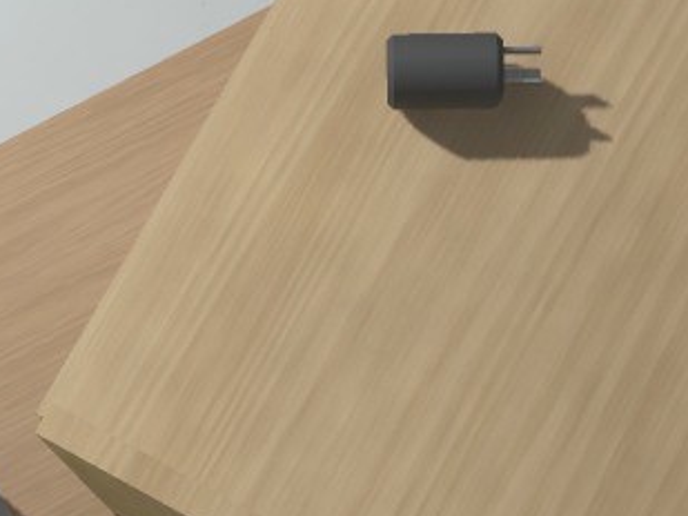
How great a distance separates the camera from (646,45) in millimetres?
1055

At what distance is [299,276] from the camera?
3.409 ft

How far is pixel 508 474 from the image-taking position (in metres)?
1.023

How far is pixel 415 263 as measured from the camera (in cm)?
103.9

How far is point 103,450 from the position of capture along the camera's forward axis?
1.027 meters

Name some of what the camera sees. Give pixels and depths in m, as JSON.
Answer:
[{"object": "plug", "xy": [453, 70], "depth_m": 1.018}]
